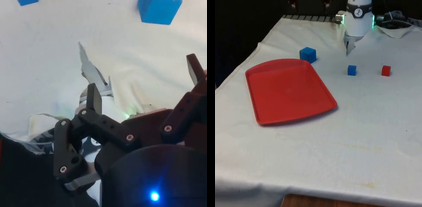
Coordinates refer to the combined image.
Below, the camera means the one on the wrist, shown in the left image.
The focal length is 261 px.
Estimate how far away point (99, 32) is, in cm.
50.4
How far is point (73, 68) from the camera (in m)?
0.59
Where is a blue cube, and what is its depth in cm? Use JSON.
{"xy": [159, 10], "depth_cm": 41.0}
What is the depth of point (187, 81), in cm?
67.0
